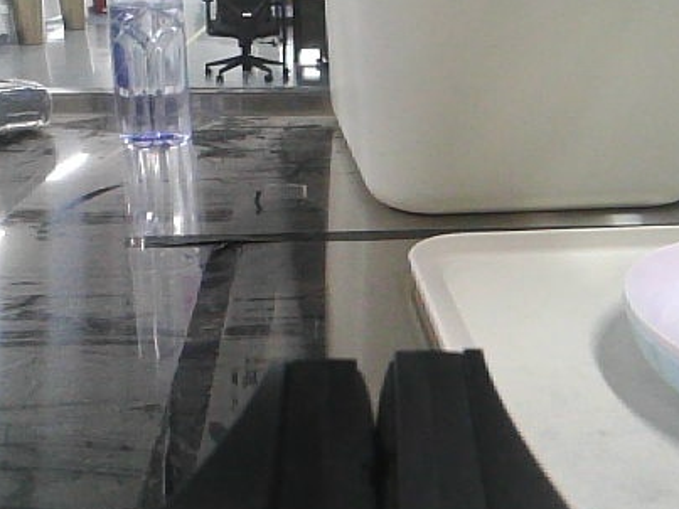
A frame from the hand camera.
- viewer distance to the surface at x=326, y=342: 360 mm
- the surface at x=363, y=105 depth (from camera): 524 mm
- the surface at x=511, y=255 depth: 441 mm
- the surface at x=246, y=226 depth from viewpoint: 502 mm
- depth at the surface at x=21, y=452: 292 mm
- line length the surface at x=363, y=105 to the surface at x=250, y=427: 440 mm
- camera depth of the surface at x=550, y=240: 443 mm
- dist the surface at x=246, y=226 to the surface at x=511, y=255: 160 mm
